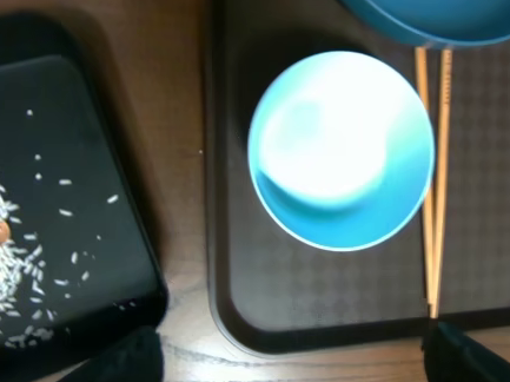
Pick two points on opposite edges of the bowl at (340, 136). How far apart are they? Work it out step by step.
Actual span ≈ 12.1 cm
Edges: (340, 51), (340, 250)
Span in pixels = 250 - 51 = 199 px
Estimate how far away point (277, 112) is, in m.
0.260
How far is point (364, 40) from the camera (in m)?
0.280
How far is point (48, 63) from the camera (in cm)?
23.1
